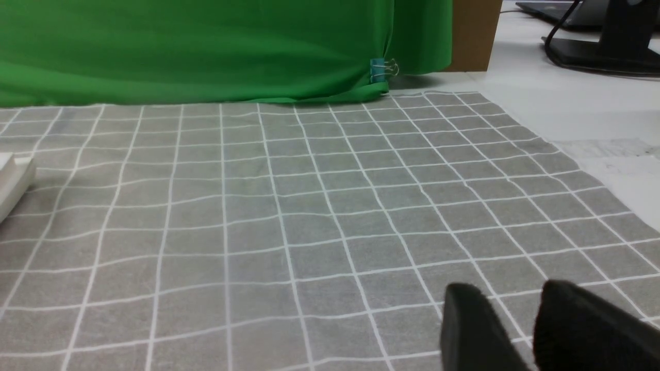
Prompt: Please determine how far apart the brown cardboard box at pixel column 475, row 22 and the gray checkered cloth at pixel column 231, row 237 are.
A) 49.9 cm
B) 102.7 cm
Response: A)

